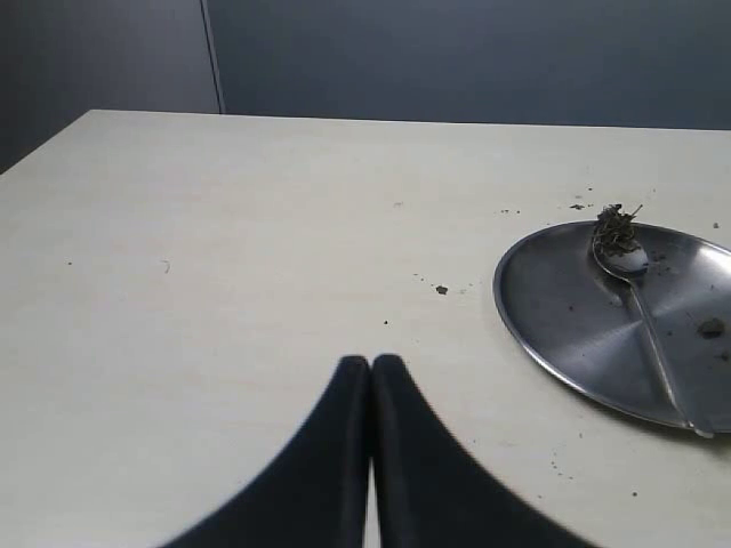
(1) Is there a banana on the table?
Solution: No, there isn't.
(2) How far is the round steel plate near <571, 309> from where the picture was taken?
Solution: 38.9 cm
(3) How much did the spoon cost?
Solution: Can't tell from the photo.
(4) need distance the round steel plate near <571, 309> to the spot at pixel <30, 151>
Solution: 106.3 cm
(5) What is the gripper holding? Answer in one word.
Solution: Nothing
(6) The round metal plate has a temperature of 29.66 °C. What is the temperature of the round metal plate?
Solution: The round metal plate's temperature is 29.66 °C.
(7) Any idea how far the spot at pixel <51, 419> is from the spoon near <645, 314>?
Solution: 37.2 cm
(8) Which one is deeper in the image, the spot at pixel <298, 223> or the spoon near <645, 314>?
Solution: The spot at pixel <298, 223>
